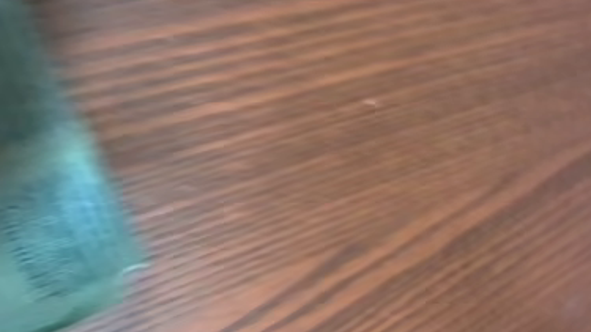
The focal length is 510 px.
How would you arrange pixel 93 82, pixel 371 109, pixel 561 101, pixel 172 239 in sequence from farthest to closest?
1. pixel 561 101
2. pixel 371 109
3. pixel 172 239
4. pixel 93 82

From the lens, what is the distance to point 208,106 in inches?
4.85

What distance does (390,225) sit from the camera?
17.6 cm

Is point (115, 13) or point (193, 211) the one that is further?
point (193, 211)

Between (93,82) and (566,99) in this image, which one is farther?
(566,99)

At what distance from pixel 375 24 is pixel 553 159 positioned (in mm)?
114

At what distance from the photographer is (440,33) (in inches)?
6.23

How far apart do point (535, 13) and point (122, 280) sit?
0.504ft

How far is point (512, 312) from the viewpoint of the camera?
0.24 m

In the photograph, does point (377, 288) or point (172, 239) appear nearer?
point (172, 239)

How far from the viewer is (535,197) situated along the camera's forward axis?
220mm

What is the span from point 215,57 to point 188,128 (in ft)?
0.06

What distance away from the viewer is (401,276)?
189 millimetres

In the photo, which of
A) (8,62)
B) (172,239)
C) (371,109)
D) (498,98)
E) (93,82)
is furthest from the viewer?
(498,98)

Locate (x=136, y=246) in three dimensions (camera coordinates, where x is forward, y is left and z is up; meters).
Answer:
(0.125, 0.040, -0.020)

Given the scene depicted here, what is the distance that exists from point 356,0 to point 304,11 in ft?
0.05

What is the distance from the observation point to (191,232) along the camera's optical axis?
0.13 m

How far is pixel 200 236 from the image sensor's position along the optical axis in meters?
0.14

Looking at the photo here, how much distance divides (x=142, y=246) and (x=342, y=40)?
0.07 m

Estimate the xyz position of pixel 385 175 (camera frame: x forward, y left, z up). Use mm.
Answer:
(166, -27, -3)

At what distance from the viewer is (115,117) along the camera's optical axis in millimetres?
111

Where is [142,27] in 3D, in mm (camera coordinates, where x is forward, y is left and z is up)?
(108, 33, 30)

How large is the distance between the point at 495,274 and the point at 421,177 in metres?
0.08
